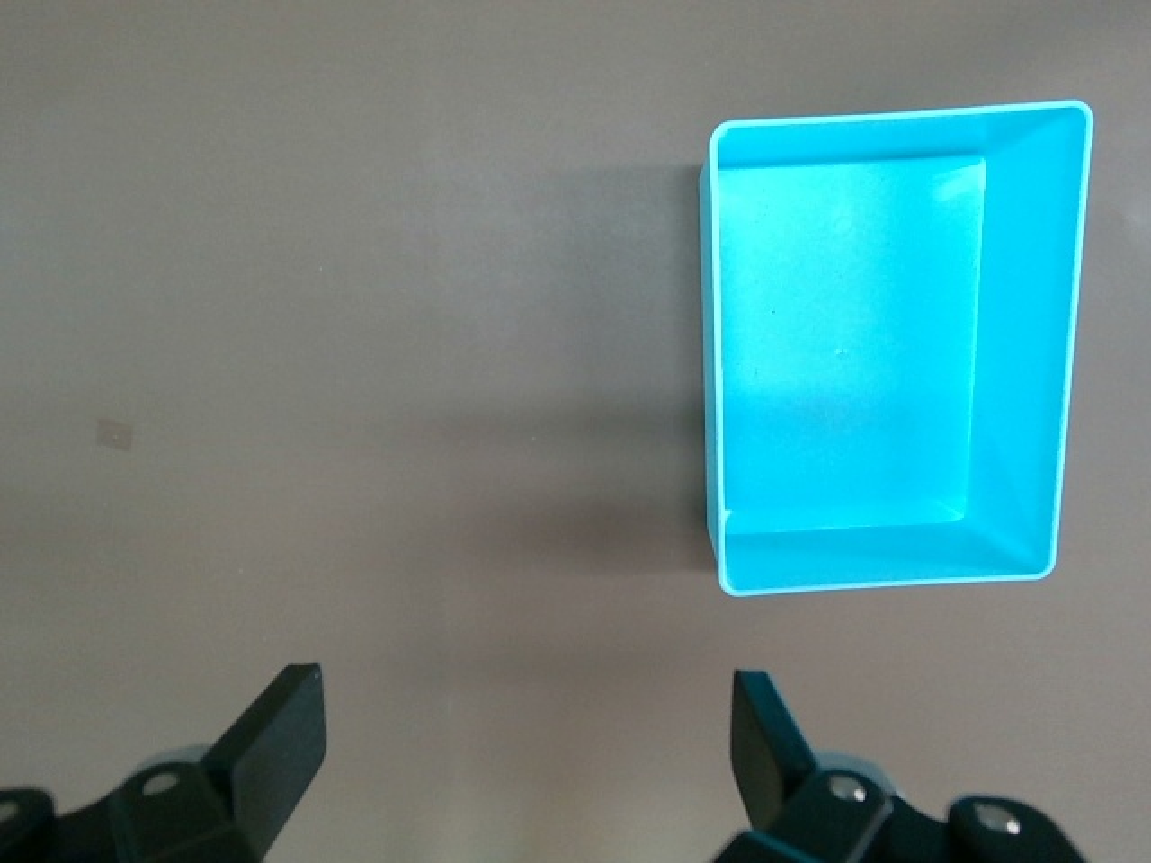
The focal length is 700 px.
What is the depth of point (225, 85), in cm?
52.6
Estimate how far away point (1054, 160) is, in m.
0.467
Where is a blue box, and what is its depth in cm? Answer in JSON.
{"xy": [892, 256], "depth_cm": 54.9}
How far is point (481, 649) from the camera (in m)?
0.617
